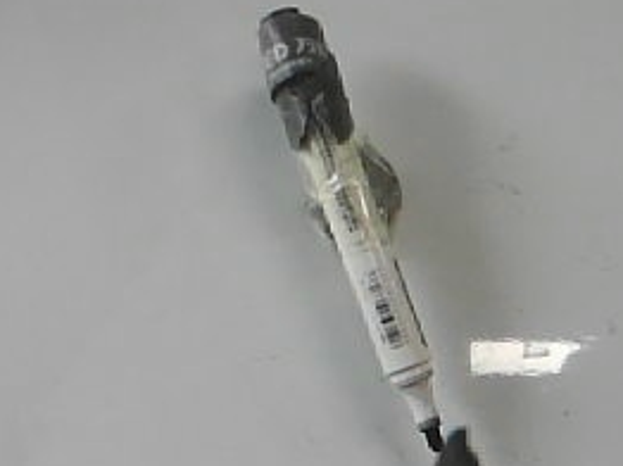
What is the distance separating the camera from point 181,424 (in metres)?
0.36

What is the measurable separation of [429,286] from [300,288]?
0.131 feet

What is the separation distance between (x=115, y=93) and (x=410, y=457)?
5.81 inches

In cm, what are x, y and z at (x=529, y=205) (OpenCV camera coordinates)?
(6.8, -0.9, 36.3)

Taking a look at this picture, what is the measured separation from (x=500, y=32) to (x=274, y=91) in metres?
0.08

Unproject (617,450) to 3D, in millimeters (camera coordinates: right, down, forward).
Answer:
(93, 66, 344)

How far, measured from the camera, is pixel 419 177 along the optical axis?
0.37 metres

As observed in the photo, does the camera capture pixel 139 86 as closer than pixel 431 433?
No

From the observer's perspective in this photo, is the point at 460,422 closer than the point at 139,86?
Yes

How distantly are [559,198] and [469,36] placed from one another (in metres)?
0.06

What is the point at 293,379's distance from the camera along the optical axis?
35.8 centimetres

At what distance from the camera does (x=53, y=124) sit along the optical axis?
0.38 meters

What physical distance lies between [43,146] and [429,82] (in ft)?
0.40

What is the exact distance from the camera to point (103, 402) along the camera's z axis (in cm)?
36.1

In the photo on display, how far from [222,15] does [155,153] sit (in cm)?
5.0

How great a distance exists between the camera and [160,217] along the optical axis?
1.219 ft

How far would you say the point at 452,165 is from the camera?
368 mm

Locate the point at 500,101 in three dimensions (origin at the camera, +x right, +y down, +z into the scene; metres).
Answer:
(0.060, -0.042, 0.370)

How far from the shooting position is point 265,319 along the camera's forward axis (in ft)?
1.19

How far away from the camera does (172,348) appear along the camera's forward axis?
363mm

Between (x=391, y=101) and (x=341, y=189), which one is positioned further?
(x=391, y=101)
